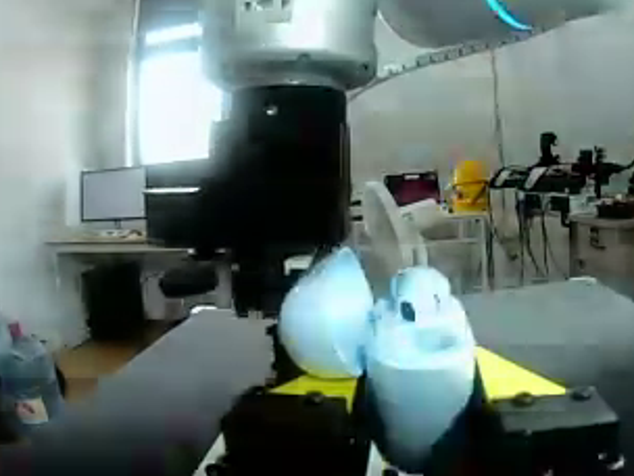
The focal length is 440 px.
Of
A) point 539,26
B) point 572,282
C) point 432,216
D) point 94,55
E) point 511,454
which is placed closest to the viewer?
point 511,454

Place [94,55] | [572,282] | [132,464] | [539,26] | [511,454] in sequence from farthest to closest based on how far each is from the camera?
[94,55], [572,282], [132,464], [539,26], [511,454]

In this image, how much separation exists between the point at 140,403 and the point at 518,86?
2.800 meters

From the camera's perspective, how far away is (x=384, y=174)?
274.5 cm

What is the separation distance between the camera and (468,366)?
0.290 feet

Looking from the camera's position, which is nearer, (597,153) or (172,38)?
(597,153)

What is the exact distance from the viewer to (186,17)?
2.835 meters

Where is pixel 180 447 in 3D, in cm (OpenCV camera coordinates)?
(-12.1, 17.3, 32.4)

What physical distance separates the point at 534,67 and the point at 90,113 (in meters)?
3.150

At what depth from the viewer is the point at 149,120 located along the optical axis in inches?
119.39

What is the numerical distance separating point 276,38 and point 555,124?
2.837 meters

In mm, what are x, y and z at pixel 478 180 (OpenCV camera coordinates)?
(845, -297, 2180)

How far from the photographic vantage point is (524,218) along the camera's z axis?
214.9 centimetres

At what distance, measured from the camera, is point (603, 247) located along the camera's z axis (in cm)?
139.1

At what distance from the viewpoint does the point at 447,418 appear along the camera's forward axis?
8.9 cm

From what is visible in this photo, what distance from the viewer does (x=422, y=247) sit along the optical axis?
139.3cm

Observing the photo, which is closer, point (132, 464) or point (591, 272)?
point (132, 464)

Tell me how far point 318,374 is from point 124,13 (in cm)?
359.2

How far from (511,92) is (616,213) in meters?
1.415

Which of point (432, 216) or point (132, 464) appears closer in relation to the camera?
point (132, 464)

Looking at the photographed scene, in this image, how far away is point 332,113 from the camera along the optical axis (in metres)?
0.204

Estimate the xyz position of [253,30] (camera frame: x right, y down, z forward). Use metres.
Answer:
(-0.031, -0.089, 0.177)

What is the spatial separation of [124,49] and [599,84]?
3.455 m
